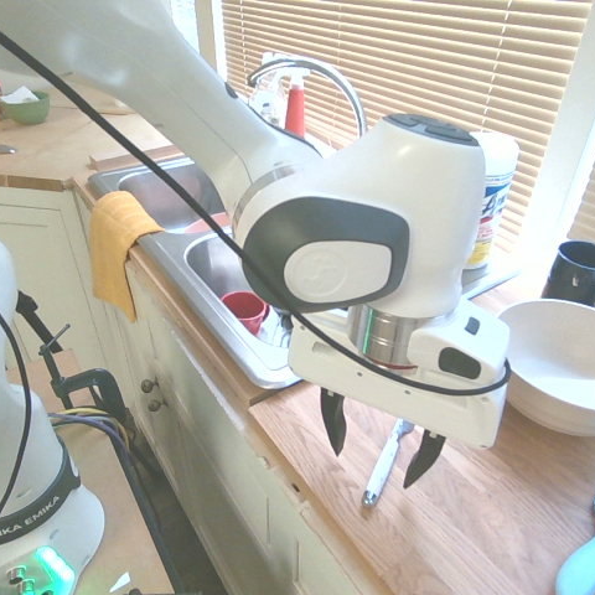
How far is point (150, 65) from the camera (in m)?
0.33
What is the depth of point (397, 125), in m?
0.31
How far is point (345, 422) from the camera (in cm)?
51.6
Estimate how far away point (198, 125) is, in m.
0.37
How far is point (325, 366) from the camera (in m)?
0.46
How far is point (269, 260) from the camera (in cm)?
30.8
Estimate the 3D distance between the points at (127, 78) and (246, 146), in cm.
10.1
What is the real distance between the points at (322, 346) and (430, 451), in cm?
13.7
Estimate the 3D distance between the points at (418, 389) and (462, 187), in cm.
17.9
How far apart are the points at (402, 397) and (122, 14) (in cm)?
34.6
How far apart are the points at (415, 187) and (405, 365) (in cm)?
15.5
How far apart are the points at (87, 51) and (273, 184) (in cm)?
12.8
